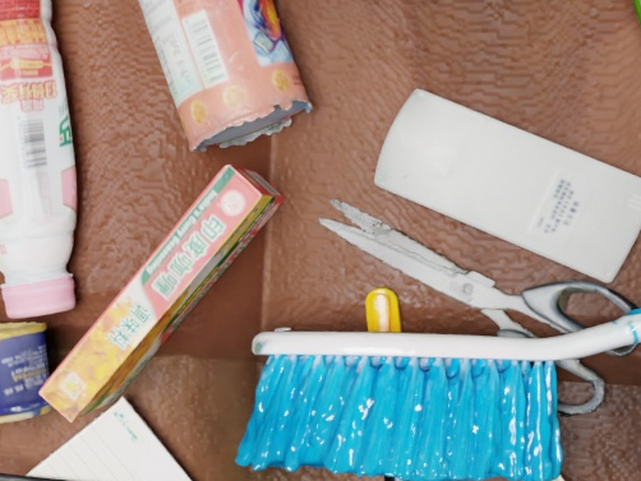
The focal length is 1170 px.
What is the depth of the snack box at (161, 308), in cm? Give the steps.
Opposite edges: (258, 174), (60, 415)
True span ~ 16.7 cm
Span in pixels = sqrt((258 - 60)**2 + (415 - 174)**2) = 312 px
Distance from the camera = focal length * true span / span in pixels = 1170 * 16.7 / 312 = 62.6 cm
